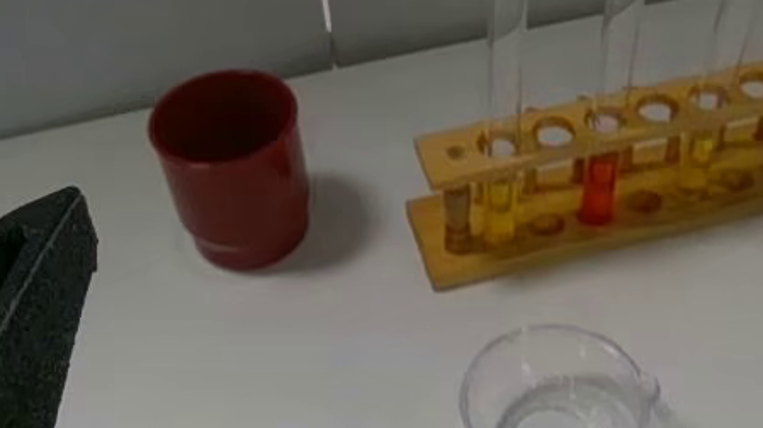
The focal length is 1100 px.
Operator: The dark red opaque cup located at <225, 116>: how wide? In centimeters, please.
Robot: 7.5
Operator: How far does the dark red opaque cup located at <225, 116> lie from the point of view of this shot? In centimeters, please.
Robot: 62.7
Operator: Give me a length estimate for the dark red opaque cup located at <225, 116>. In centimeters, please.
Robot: 11.1
